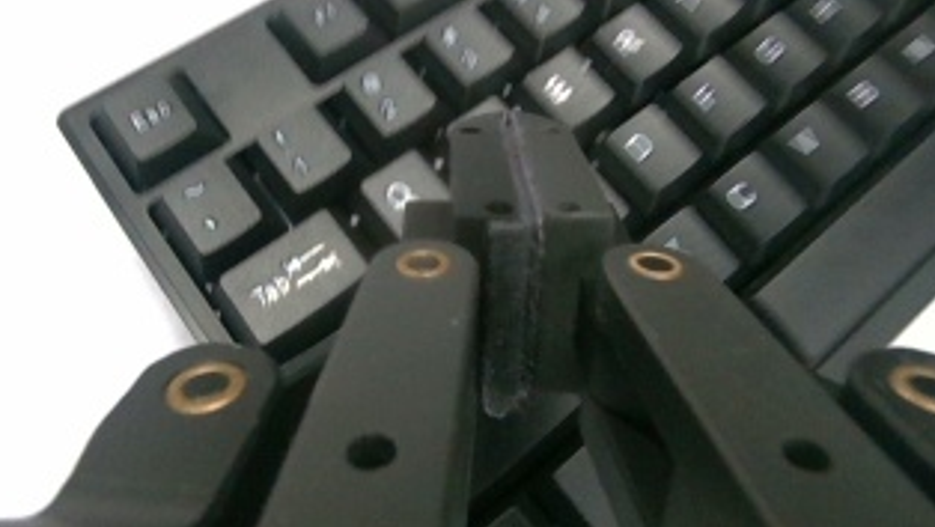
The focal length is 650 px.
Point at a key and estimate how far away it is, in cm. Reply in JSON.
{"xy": [281, 296], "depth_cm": 10.6}
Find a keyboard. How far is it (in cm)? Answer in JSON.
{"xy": [793, 40], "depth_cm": 13.2}
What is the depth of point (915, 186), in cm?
12.4
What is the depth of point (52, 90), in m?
0.14
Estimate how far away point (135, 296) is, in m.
0.12
